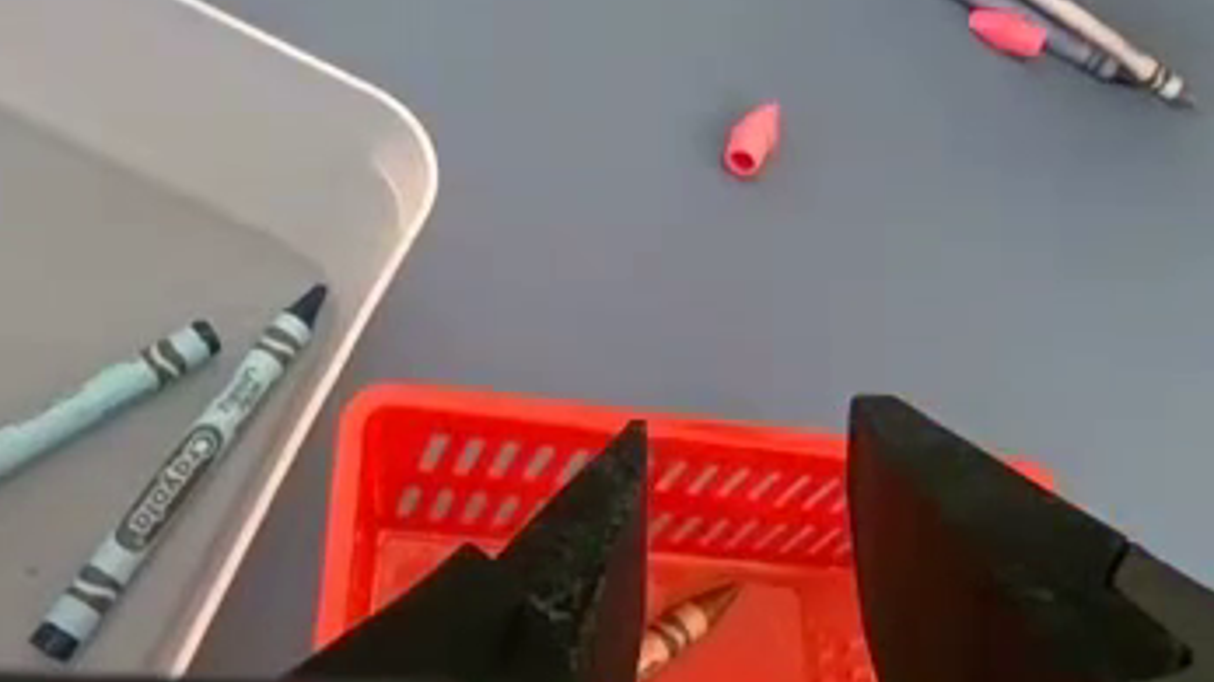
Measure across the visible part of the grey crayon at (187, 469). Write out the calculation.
Actual span ≈ 9.1 cm
Endpoints: (47, 652), (325, 292)
Span in the image = √((325 − 47)² + (652 − 292)²) = 455 px
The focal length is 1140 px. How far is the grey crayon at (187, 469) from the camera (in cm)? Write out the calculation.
Depth = focal length × actual span ÷ span in the image = 1140 × 9.1 ÷ 455 = 22.8 cm
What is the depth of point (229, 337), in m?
0.252
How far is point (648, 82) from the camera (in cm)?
32.6
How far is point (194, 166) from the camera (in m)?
0.253
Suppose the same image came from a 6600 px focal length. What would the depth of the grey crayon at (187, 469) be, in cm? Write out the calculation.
Depth = focal length × actual span ÷ span in the image = 6600 × 9.1 ÷ 455 = 132.0 cm
